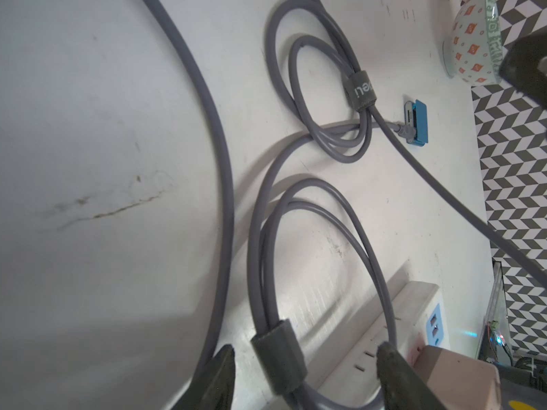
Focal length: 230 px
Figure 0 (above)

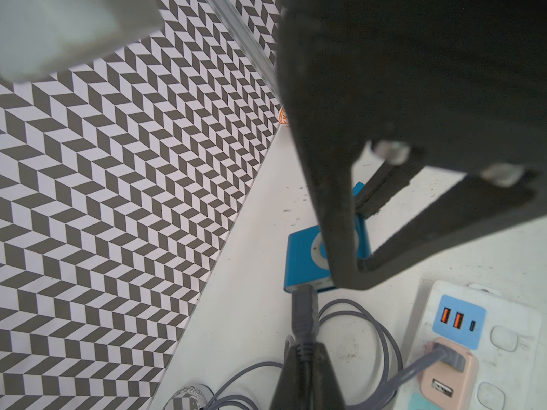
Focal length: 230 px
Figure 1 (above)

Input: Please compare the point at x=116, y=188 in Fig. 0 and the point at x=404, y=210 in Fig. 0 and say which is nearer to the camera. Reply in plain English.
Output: Of the point at x=116, y=188 in Fig. 0 and the point at x=404, y=210 in Fig. 0, nearest the camera position is the point at x=116, y=188 in Fig. 0.
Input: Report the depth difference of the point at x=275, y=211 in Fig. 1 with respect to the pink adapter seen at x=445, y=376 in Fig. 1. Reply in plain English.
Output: The point at x=275, y=211 in Fig. 1 is more remote from the camera than the pink adapter seen at x=445, y=376 in Fig. 1 by 33.1 centimeters.
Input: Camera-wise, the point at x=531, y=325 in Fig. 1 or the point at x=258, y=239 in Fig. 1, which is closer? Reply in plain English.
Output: When the point at x=531, y=325 in Fig. 1 and the point at x=258, y=239 in Fig. 1 are compared by distance to the camera, the closer is the point at x=531, y=325 in Fig. 1.
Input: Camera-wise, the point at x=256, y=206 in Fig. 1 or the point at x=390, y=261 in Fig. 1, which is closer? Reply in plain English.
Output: When the point at x=256, y=206 in Fig. 1 and the point at x=390, y=261 in Fig. 1 are compared by distance to the camera, the closer is the point at x=390, y=261 in Fig. 1.
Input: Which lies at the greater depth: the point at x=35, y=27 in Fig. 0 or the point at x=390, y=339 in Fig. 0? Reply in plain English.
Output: Of the point at x=35, y=27 in Fig. 0 and the point at x=390, y=339 in Fig. 0, the camera is farther from the point at x=390, y=339 in Fig. 0.
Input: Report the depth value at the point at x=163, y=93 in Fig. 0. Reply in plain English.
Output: The range from the camera to the point at x=163, y=93 in Fig. 0 is 10.2 centimeters.
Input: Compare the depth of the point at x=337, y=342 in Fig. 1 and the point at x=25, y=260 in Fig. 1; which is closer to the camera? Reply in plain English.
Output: Comparing the point at x=337, y=342 in Fig. 1 with the point at x=25, y=260 in Fig. 1, the nearer to the camera is the point at x=337, y=342 in Fig. 1.
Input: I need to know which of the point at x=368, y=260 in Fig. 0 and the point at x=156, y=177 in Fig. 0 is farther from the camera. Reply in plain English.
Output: Comparing the point at x=156, y=177 in Fig. 0 and the point at x=368, y=260 in Fig. 0, the more distant object is the point at x=368, y=260 in Fig. 0.
